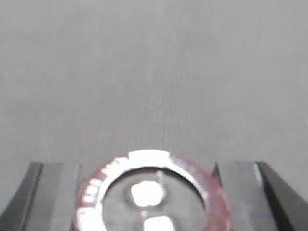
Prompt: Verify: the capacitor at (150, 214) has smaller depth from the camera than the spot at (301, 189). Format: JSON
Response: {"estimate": true}

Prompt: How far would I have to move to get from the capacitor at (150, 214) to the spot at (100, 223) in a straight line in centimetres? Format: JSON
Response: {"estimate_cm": 1}

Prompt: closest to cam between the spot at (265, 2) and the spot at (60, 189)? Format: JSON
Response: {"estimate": "spot at (60, 189)"}

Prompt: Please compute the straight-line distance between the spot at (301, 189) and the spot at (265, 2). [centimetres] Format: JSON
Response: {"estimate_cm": 35}

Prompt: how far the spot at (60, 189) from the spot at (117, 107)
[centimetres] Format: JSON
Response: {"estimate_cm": 44}

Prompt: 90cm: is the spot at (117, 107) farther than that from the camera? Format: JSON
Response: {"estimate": false}

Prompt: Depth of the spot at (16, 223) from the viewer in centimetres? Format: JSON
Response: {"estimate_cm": 9}

